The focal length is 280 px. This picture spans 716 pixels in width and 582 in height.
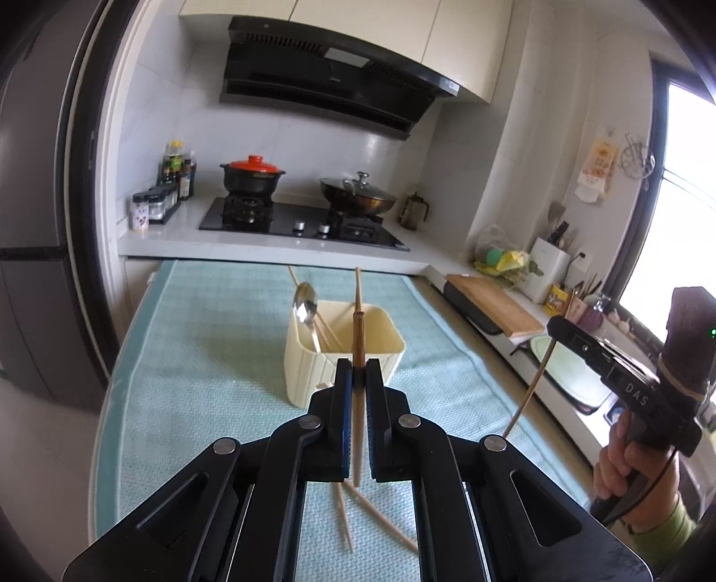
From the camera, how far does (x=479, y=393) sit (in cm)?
52.9

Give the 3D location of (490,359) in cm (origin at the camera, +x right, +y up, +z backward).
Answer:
(35.3, -16.7, -65.5)

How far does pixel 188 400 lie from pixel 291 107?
1112 millimetres

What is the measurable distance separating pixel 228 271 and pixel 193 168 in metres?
0.650

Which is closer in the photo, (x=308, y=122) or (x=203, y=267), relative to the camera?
(x=203, y=267)

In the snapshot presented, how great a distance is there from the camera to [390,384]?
504 mm

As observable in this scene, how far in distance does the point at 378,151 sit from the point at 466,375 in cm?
113.7

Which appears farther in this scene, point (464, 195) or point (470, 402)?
point (464, 195)

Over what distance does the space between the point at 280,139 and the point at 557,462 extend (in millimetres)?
1461

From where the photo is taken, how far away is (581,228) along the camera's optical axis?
855mm

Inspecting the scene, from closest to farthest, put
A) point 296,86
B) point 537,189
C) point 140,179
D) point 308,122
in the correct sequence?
point 140,179 < point 296,86 < point 537,189 < point 308,122

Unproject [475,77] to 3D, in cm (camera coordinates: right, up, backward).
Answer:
(49.6, 90.3, -79.4)

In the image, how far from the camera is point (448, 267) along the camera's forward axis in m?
0.989

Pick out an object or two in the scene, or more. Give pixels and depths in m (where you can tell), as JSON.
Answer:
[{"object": "black hob", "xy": [304, 222]}, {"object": "teal cloth", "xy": [202, 358], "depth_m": 0.420}, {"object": "red-lidded pot", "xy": [253, 177], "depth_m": 0.828}, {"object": "cream utensil holder", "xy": [309, 372], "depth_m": 0.358}, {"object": "lidded wok", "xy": [358, 195]}, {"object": "wooden chopstick", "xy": [358, 323], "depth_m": 0.154}]

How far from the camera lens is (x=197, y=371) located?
1.287 ft

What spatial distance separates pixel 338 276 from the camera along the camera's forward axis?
2.668ft

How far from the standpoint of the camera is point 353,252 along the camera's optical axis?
0.863 meters

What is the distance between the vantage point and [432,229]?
1.283 metres
